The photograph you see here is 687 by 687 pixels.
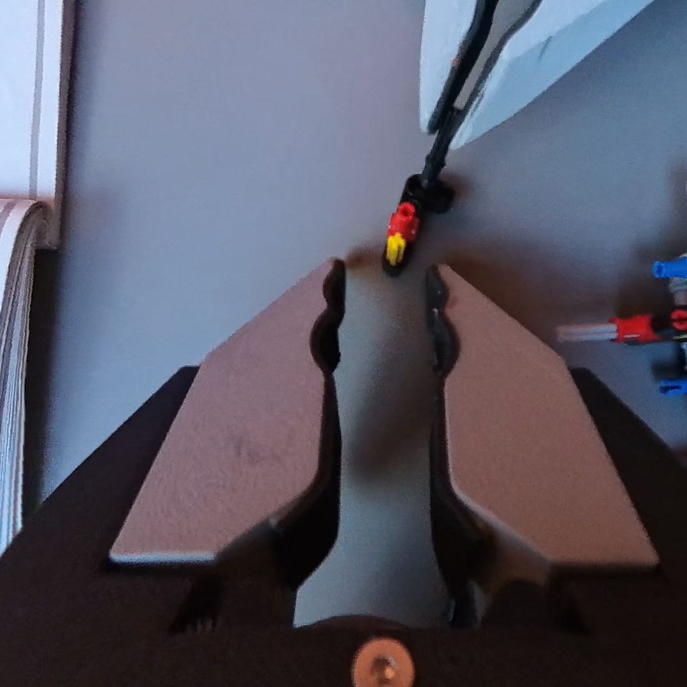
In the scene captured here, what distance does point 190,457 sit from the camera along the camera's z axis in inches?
3.16

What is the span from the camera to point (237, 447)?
81 mm

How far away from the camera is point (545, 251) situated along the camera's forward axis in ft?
0.502

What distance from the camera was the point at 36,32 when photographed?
167 millimetres

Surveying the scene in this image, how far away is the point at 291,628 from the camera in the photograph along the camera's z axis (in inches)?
2.21

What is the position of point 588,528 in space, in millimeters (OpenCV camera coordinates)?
(33, 24, 66)

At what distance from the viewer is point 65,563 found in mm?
68

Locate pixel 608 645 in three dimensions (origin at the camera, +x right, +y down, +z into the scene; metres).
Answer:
(0.029, 0.032, 0.055)

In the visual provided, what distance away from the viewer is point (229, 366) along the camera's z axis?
97mm

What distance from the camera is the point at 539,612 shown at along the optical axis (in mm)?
58

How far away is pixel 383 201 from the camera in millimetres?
159
